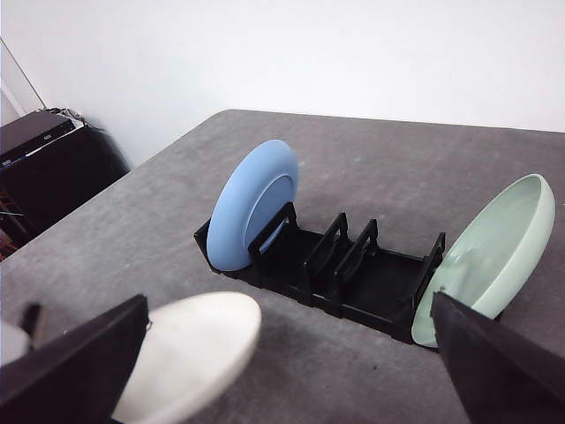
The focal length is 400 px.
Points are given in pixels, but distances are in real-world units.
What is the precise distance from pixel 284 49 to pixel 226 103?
306mm

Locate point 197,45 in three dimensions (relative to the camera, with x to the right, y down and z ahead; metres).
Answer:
(-0.246, -0.439, 1.064)

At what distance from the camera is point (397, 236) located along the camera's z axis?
0.588 metres

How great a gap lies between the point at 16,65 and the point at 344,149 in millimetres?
1820

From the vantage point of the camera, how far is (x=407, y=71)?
770 mm

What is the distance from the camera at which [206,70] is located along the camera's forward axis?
1.110m

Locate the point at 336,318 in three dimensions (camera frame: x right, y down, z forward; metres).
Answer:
(0.059, 0.135, 0.503)

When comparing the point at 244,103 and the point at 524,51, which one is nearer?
the point at 524,51

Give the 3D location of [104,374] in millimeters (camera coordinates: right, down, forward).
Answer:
(-41, 36, 89)

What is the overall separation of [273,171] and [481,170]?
361 mm

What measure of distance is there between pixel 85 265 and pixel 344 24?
67.0cm

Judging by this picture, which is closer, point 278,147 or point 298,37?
point 278,147

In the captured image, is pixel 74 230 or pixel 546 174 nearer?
pixel 546 174

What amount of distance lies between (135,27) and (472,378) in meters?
1.311

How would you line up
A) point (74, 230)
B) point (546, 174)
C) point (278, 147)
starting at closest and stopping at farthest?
1. point (278, 147)
2. point (546, 174)
3. point (74, 230)

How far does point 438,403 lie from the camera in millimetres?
395

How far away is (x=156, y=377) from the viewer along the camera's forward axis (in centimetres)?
37.2

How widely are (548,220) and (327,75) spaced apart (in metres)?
0.650

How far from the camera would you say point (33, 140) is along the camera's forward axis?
153.5cm

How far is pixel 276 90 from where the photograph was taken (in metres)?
1.001

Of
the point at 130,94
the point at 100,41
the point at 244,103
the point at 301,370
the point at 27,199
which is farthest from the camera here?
the point at 27,199

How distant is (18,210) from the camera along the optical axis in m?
1.556

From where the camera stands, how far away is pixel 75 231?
0.835 metres
